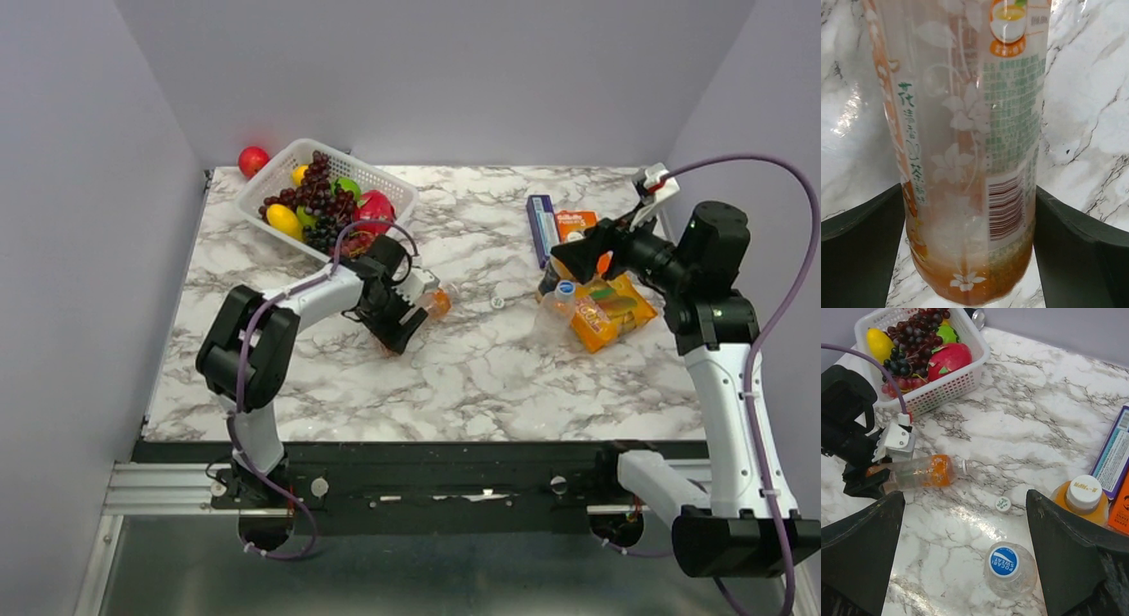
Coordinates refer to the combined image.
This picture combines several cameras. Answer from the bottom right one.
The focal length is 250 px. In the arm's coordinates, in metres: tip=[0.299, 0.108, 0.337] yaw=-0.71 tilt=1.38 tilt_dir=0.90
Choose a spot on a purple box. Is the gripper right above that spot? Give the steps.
Purple box: pixel (1120, 449)
Spot straight below the gripper: (1008, 564)
Offset right in the image ~ 0.210 m
Offset up in the image ~ 0.173 m
Image right, in the arm's axes = (cos(yaw), sin(yaw)) = (cos(-0.71), sin(-0.71)) = (0.758, -0.652)
Image up, in the arm's axes = (-sin(yaw), cos(yaw)) = (0.652, 0.758)
Move = offset right * image right + offset up * image up = 0.210 * (0.758, -0.652) + 0.173 * (0.652, 0.758) = (0.272, -0.006) m
New position = tip + move = (0.299, 0.108) + (0.272, -0.006) = (0.571, 0.102) m
Distance to move = sqrt(0.272**2 + (-0.006)**2) = 0.272 m
Lined up (within 0.02 m)? 0.272 >= 0.02, so no
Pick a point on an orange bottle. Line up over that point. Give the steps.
Orange bottle: pixel (1084, 495)
Spot straight below the gripper: (1008, 564)
Offset right in the image ~ 0.092 m
Offset up in the image ~ 0.033 m
Image right, in the arm's axes = (cos(yaw), sin(yaw)) = (cos(-0.71), sin(-0.71)) = (0.758, -0.652)
Image up, in the arm's axes = (-sin(yaw), cos(yaw)) = (0.652, 0.758)
Move = offset right * image right + offset up * image up = 0.092 * (0.758, -0.652) + 0.033 * (0.652, 0.758) = (0.091, -0.035) m
New position = tip + move = (0.299, 0.108) + (0.091, -0.035) = (0.390, 0.073) m
Distance to move = sqrt(0.091**2 + (-0.035)**2) = 0.097 m
Lined up before moving (within 0.02 m)? 0.097 >= 0.02, so no
